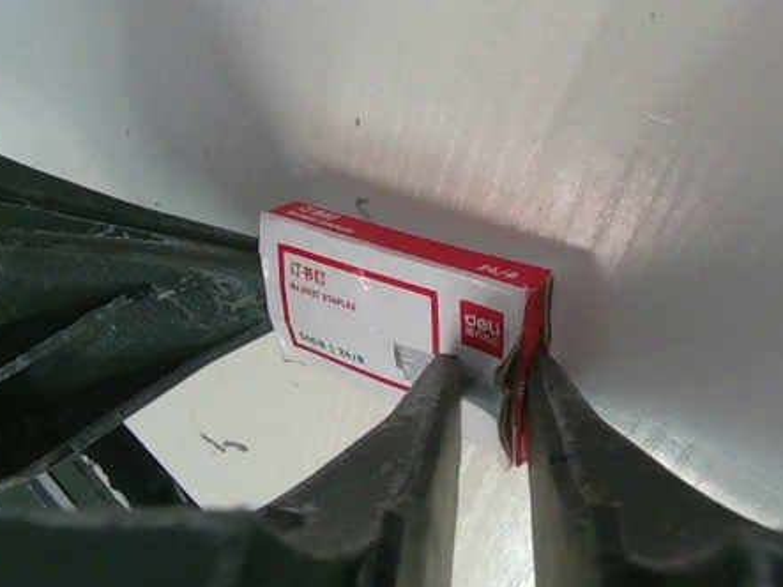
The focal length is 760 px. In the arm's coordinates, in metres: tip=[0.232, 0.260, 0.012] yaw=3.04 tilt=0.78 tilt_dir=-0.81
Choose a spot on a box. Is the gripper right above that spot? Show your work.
Box: at (384, 297)
Spot straight below the gripper: (493, 368)
Error right in the image ~ -0.022 m
Error up in the image ~ 0.011 m
Image right, in the arm's axes = (cos(yaw), sin(yaw)) = (cos(3.04), sin(3.04)) = (-0.995, 0.101)
Image up, in the arm's axes = (-sin(yaw), cos(yaw)) = (-0.101, -0.995)
Move = error right * image right + error up * image up = -0.022 * (-0.995, 0.101) + 0.011 * (-0.101, -0.995) = (0.021, -0.013) m
Goal = tip + move = (0.232, 0.260) + (0.021, -0.013) = (0.253, 0.247) m
Length of the move = sqrt(0.021**2 + (-0.013)**2) = 0.025 m
Lined up (within 0.02 m)? 0.025 >= 0.02, so no
